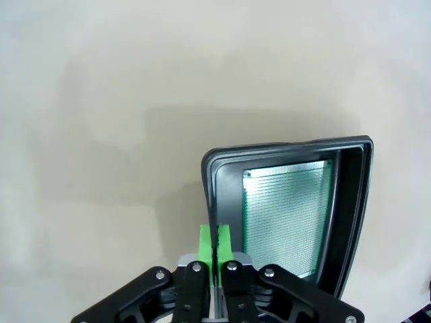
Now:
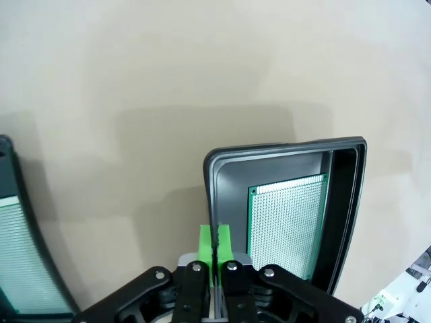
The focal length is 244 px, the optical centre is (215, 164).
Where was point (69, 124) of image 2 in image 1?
out of view
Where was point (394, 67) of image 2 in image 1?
[291, 86]
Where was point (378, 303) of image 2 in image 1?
out of view
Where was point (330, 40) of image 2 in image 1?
[114, 77]
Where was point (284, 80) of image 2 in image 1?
[48, 146]
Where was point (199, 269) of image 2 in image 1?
on the gripper
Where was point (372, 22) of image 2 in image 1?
[231, 16]
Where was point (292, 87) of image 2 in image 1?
[57, 153]
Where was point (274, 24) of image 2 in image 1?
[39, 84]
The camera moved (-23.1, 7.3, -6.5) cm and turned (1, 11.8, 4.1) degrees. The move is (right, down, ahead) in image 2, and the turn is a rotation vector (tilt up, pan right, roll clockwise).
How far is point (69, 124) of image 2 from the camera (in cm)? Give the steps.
Match in image 1: out of view, so can't triangulate
Depth by eye ≈ 15.2 cm
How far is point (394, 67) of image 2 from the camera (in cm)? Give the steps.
Match in image 1: (291, 86)
Lens distortion: too large to triangulate
Depth by eye ≈ 25.4 cm
